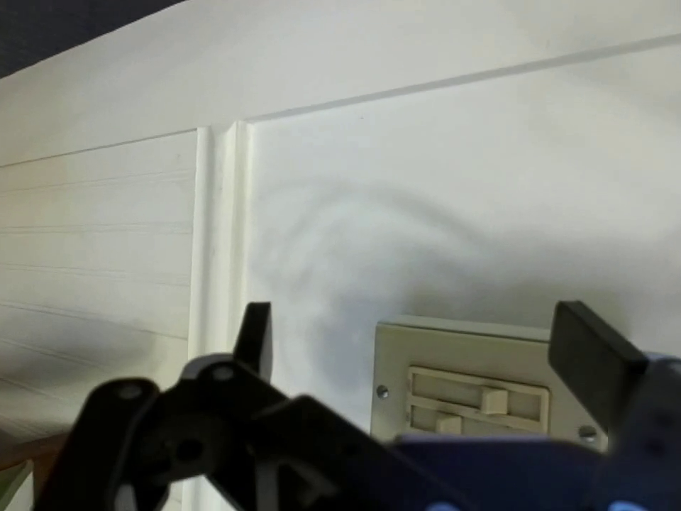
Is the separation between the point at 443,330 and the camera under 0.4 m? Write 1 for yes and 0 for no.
1
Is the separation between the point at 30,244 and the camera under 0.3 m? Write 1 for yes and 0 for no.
0
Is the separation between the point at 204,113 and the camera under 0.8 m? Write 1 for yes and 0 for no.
1
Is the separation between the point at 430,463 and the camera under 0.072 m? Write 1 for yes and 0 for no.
0
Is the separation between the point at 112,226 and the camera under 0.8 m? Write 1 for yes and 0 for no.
1
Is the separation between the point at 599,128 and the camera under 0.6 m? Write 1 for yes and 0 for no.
1
